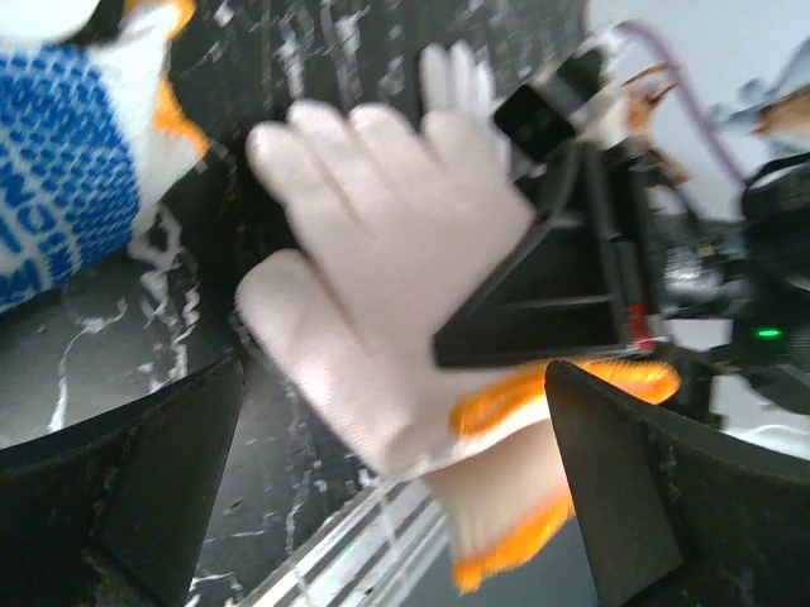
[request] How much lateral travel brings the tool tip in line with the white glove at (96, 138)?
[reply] Left 7.9 cm
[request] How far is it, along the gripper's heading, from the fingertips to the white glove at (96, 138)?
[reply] 3.6 cm
